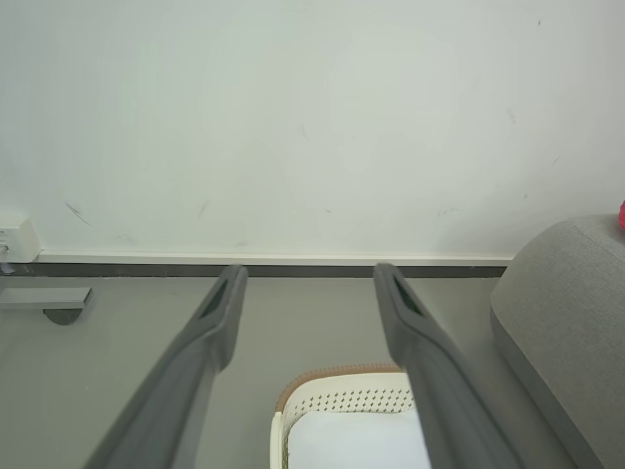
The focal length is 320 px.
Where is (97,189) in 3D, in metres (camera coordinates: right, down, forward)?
(-0.447, -0.093, 0.642)

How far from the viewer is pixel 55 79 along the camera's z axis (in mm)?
527

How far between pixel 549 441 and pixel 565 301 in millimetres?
266

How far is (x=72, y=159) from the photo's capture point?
602 mm

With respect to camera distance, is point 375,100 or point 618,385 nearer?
point 618,385

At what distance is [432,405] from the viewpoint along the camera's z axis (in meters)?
0.066

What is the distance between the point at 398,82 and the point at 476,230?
442 mm

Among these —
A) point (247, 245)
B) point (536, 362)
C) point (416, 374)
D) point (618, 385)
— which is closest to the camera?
point (416, 374)

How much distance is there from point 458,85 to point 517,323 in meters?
0.466

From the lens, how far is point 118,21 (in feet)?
1.637

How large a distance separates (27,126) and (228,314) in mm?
726

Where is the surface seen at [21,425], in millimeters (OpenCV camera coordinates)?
(-468, 308, 459)

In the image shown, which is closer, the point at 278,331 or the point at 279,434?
the point at 279,434

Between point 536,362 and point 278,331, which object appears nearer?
point 536,362

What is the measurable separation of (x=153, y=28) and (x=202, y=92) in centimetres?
11.8

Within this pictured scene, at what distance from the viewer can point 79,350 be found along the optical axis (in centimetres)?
58.4

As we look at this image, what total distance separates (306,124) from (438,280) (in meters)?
0.567

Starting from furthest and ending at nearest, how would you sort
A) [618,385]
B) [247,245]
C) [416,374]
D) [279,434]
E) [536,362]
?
[247,245] > [536,362] > [618,385] > [279,434] > [416,374]

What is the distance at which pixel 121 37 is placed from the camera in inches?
20.12

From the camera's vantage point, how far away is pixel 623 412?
1.299 ft

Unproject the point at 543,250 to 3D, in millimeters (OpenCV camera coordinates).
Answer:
(405, 28, 555)

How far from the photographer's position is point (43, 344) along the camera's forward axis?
1.916 ft

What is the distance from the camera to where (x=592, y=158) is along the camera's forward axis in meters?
0.748
